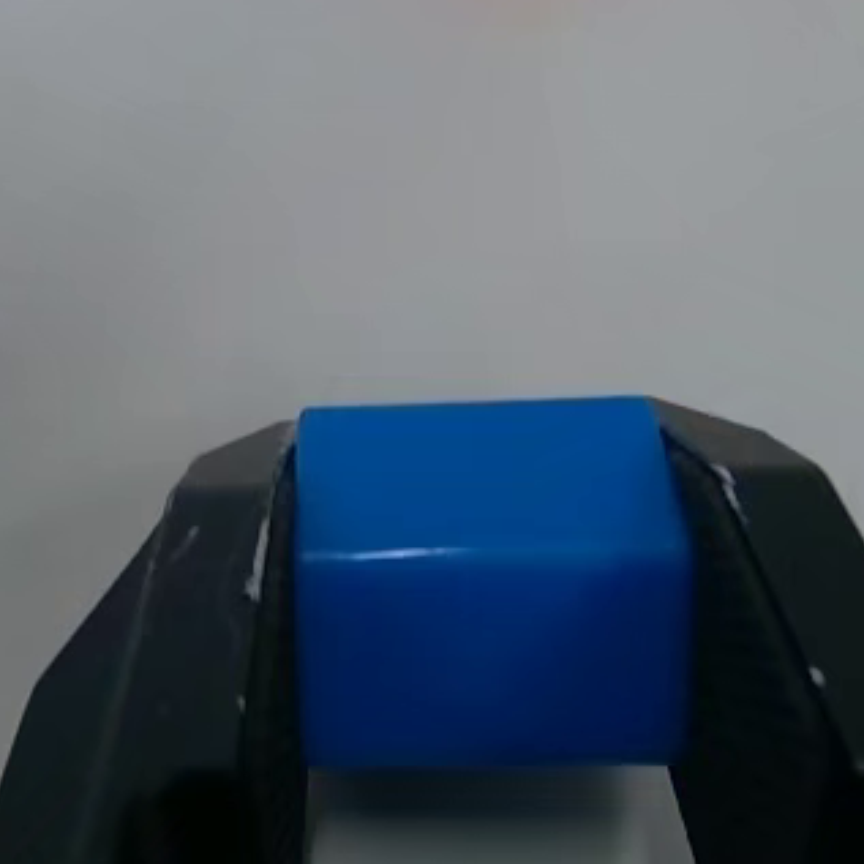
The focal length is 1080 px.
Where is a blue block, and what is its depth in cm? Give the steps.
Location: (489, 551)
Edge pixels: (489, 404), (497, 764)
Apparent size = sqrt((497 - 489)^2 + (764 - 404)^2) = 360 px
Real size: about 2.7 cm
Distance = focal length * real size / apparent size = 1080 * 2.7 / 360 = 8.1 cm
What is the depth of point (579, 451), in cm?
8.1
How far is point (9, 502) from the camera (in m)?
0.108
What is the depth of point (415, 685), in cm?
7.8
